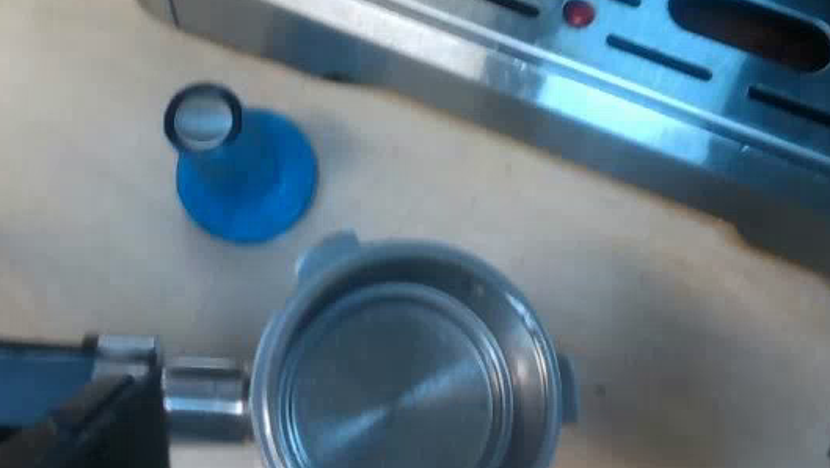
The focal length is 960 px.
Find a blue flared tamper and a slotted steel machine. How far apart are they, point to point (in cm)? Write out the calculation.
Blue flared tamper: at (245, 181), depth ≈ 32.2 cm
Slotted steel machine: at (586, 11), depth ≈ 31.8 cm
Gap in the image plane ≈ 12.7 cm
Depth gap = 32.2 − 31.8 = 0.4 cm
Distance = √(gap in the image plane² + depth gap²) = √(12.7² + 0.4²) = 12.7 cm
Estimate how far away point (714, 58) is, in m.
0.31
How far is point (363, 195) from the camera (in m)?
0.36
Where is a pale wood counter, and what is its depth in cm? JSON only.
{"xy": [54, 168], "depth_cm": 36.0}
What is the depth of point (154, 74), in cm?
36.9
